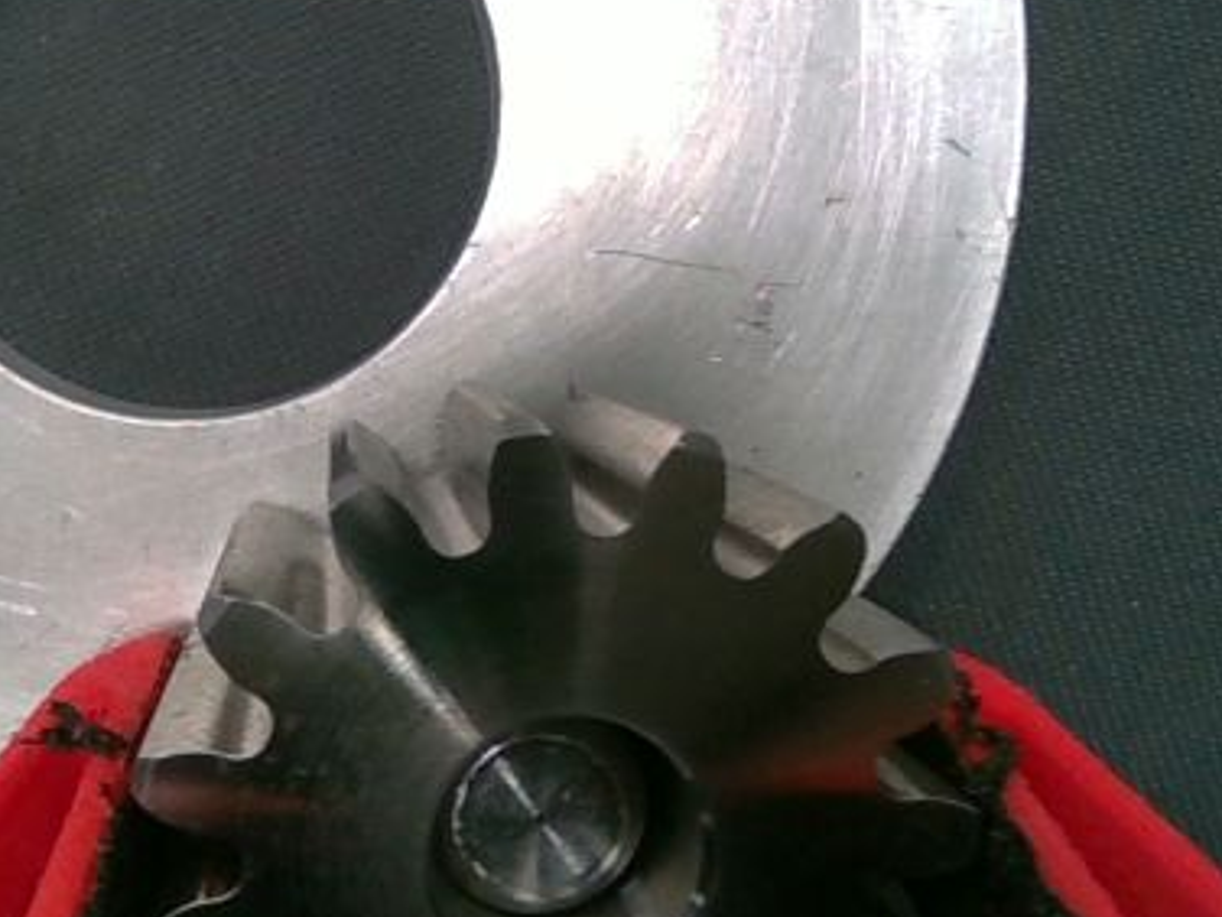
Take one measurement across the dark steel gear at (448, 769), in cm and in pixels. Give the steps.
True span: about 4.6 cm
Opposite edges: (138, 769), (918, 769)
Span in pixels = 918 - 138 = 780 px
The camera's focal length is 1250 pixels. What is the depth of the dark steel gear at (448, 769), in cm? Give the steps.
Depth = focal length * true span / span in pixels = 1250 * 4.6 / 780 = 7.4 cm
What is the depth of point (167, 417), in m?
0.10
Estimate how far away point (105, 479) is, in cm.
10.1
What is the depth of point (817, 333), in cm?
10.3
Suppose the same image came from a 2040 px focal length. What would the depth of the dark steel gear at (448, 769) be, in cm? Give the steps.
Depth = focal length * true span / span in pixels = 2040 * 4.6 / 780 = 12.0 cm
